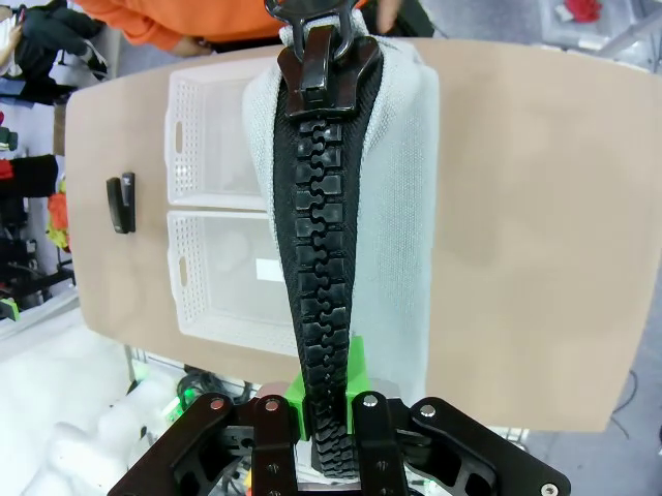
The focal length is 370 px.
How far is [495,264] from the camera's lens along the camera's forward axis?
0.499m

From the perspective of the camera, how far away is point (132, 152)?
0.650 metres

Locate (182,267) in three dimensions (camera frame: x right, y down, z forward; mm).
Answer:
(-253, 24, 599)

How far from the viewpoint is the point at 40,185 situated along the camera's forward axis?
150.9 centimetres

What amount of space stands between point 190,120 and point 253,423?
0.570 meters

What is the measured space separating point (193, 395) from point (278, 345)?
48.9 cm

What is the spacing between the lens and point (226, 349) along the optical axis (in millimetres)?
682

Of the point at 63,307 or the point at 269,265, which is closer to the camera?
the point at 269,265

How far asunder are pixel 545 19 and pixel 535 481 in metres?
1.533

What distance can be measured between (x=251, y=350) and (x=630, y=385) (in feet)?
5.046

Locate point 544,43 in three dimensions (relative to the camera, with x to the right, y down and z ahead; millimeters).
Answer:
(779, -769, 1072)

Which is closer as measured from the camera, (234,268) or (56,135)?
(234,268)

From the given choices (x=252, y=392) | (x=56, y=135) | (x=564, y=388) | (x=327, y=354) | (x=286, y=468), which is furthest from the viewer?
(x=56, y=135)

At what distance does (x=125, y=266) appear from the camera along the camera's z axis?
72.0cm

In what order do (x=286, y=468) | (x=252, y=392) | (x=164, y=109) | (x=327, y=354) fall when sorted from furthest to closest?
(x=252, y=392) > (x=164, y=109) > (x=327, y=354) > (x=286, y=468)

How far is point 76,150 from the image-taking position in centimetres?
70.3

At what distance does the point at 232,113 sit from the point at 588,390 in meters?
0.742

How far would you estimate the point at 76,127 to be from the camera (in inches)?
27.19

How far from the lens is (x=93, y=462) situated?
1.985ft

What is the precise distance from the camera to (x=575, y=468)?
1.298 metres

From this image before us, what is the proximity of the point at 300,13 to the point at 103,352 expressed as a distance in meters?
2.253

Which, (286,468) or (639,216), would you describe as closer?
(286,468)

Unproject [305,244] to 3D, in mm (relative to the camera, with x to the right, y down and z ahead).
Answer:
(-7, -2, 99)
